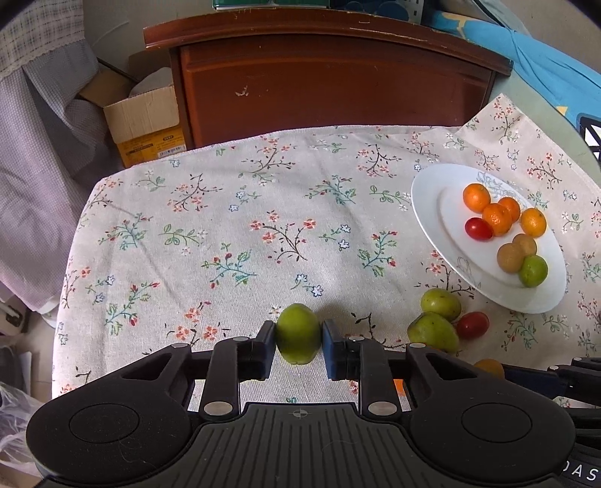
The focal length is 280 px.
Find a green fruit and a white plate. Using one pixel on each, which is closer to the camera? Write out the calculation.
Green fruit: at (297, 327), depth ≈ 14.0 cm
White plate: at (441, 210), depth ≈ 25.3 cm
Comparison: 14.0 < 25.3
Closer to the camera: green fruit
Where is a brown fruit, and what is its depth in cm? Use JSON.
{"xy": [510, 255], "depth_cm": 19.8}
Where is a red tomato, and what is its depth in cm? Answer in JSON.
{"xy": [479, 229], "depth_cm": 22.4}
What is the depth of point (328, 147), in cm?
30.2
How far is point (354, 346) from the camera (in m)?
0.105
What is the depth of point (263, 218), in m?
0.244
